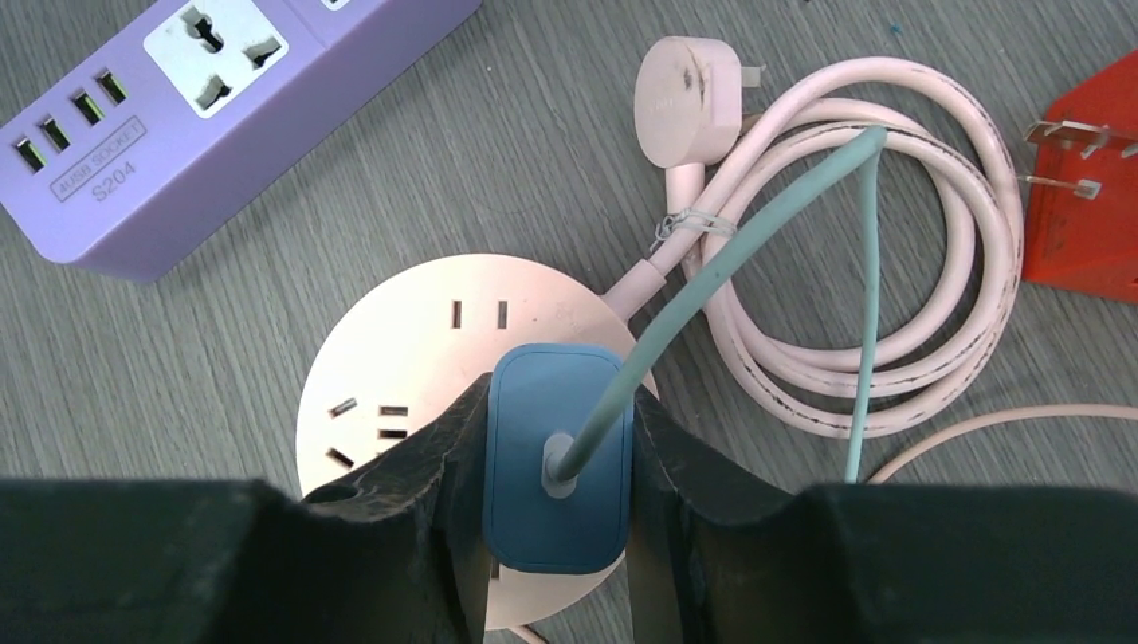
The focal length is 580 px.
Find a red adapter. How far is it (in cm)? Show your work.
Location: (1080, 188)
Endpoints: (1080, 86), (1080, 290)
Size in the image = 290 - 86 = 204 px
Physical size: about 6.0 cm
Depth = focal length * physical size / size in the image = 580 * 6.0 / 204 = 17.1 cm
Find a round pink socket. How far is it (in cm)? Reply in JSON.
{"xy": [403, 336], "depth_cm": 16.0}
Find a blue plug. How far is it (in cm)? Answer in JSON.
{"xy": [557, 463], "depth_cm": 10.5}
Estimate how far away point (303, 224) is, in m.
0.20
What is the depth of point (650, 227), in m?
0.19
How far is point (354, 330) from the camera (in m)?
0.16
